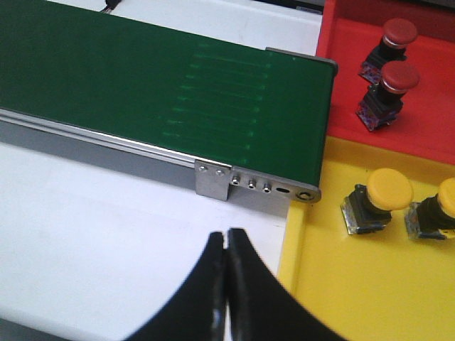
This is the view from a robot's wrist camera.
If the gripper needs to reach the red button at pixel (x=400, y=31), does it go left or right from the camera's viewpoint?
Right
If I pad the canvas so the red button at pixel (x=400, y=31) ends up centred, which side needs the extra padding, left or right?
Right
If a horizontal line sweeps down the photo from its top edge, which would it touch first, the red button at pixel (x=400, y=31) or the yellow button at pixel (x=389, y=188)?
The red button
